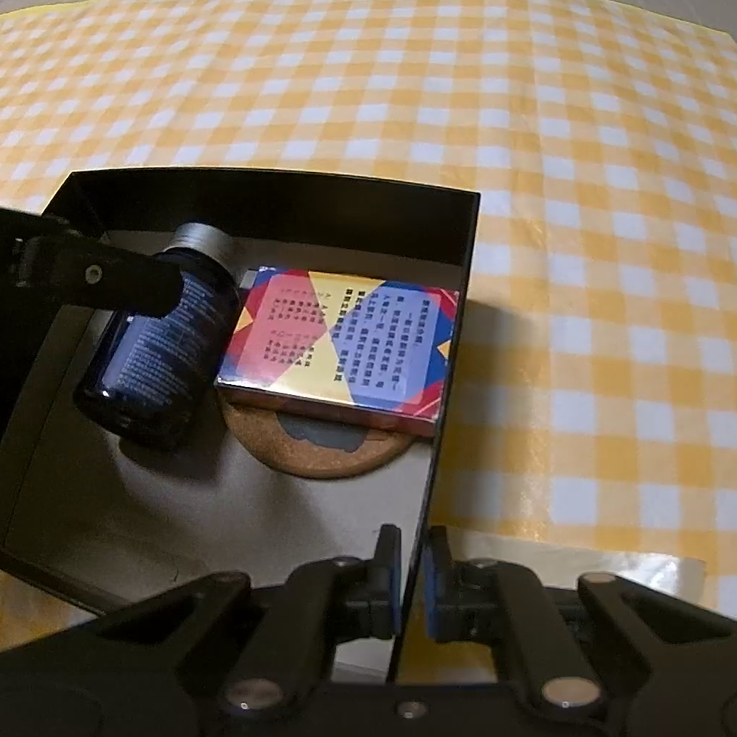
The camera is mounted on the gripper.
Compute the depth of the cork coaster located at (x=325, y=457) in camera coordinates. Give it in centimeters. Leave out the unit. 21.5
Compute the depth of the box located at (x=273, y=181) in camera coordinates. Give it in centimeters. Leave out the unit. 21.1
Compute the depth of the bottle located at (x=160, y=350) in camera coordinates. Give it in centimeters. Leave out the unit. 19.0
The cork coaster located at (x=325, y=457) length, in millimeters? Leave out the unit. 68
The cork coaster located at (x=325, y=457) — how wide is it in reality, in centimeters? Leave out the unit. 2.4
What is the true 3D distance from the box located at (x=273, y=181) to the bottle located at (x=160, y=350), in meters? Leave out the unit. 0.085
